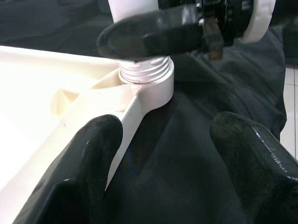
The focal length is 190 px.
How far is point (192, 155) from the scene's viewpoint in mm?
166

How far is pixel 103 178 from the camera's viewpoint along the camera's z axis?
0.254 feet

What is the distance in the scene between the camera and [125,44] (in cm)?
12.0

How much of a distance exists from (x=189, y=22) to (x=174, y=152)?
0.107m

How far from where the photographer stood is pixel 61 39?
1.072 feet

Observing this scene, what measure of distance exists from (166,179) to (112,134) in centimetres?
8.4

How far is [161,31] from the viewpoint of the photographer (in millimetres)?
112

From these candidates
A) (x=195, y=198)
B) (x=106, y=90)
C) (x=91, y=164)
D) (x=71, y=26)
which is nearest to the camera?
(x=91, y=164)

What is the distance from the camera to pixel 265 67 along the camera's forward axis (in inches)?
9.17

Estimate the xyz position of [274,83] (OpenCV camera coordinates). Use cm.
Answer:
(14.5, -3.2, 21.9)

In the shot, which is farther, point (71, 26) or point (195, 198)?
point (71, 26)

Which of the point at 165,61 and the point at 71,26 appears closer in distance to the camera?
the point at 165,61

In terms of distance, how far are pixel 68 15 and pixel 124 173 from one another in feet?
1.218

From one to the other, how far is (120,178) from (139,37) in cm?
11.2

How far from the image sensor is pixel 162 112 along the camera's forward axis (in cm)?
20.1

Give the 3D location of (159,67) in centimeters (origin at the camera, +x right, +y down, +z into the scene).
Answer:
(0.8, -3.8, 16.5)

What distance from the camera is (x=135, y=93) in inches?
6.80

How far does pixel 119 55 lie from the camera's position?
0.421ft

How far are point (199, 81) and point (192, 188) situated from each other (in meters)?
0.127

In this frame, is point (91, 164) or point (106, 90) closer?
point (91, 164)

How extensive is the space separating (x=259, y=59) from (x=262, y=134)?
0.711 ft

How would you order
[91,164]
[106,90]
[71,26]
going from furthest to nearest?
1. [71,26]
2. [106,90]
3. [91,164]

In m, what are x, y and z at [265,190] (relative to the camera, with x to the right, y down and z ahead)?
(0.037, 0.025, 0.061)
